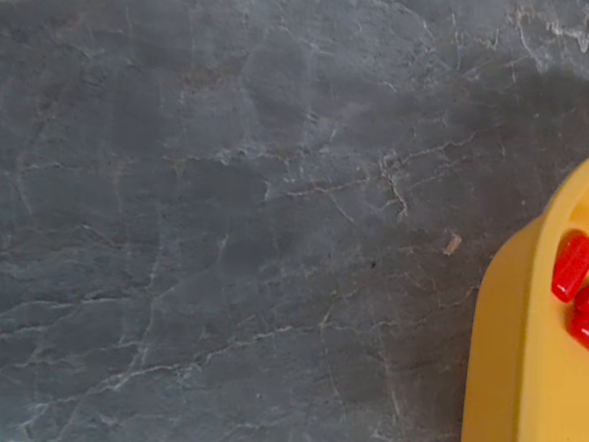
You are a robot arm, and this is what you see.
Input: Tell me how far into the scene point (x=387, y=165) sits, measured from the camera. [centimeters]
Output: Around 21 cm.
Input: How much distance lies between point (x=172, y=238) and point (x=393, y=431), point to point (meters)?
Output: Around 0.09 m.
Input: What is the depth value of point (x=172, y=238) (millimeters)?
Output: Around 196 mm.
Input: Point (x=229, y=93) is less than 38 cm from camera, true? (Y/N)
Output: Y.
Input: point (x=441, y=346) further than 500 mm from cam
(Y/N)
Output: N.
